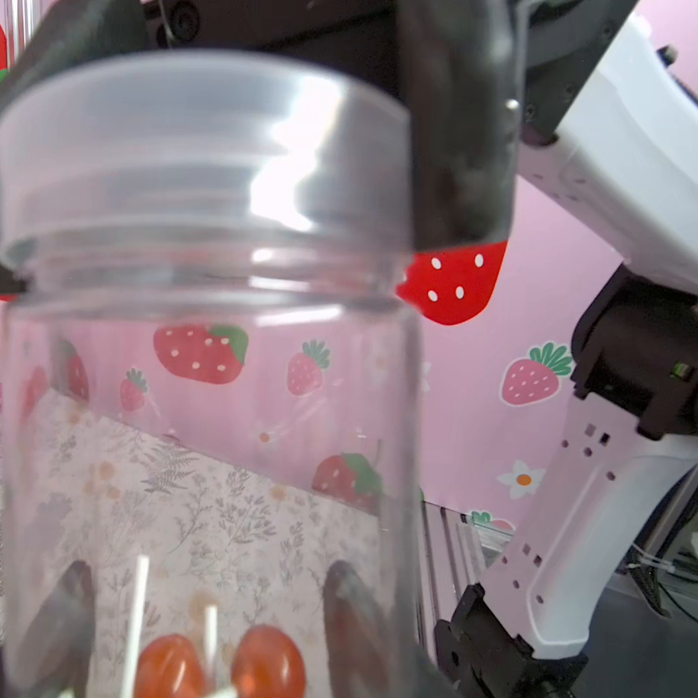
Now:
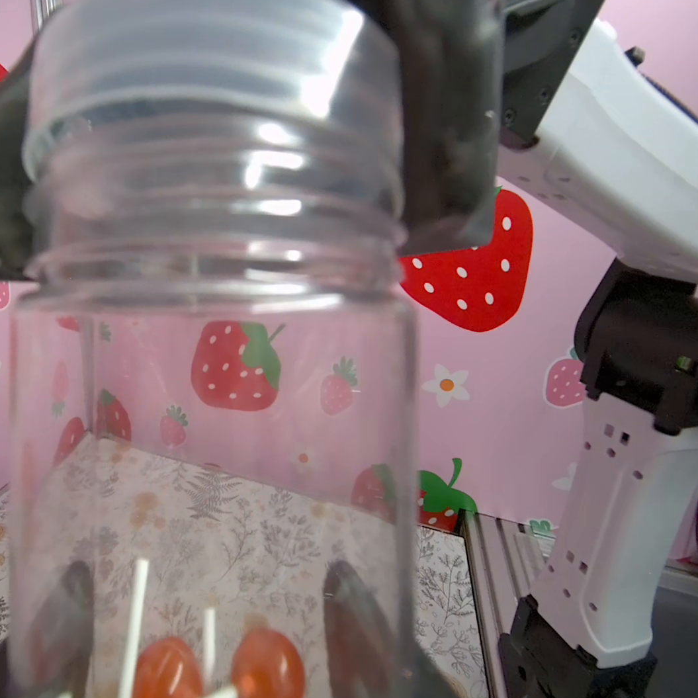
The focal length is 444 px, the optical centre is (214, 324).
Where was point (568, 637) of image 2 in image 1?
[509, 626]
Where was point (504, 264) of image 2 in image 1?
[478, 260]
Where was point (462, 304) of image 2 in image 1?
[433, 296]
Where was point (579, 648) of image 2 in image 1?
[518, 638]
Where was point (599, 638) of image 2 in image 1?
[540, 630]
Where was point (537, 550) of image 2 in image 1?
[476, 540]
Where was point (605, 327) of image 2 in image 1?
moved
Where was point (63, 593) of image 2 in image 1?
on the gripper
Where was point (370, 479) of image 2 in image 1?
moved
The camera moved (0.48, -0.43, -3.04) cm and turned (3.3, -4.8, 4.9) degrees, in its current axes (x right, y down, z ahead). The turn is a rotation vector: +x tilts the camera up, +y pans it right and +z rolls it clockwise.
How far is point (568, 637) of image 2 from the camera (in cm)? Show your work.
Match in image 1: (509, 626)
Lens distortion: small, but non-square pixels can throw off triangulation
Depth by eye ≈ 34.6 cm
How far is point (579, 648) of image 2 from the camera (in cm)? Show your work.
Match in image 1: (518, 638)
Lens distortion: small, but non-square pixels can throw off triangulation
Depth by eye ≈ 33.9 cm
